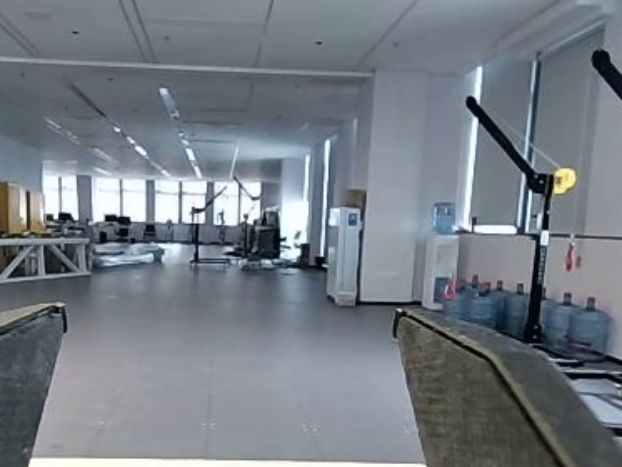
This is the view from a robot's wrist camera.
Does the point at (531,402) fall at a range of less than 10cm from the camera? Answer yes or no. yes
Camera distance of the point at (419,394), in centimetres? roughly 9.1cm
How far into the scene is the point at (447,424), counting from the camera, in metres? roughly 0.081m
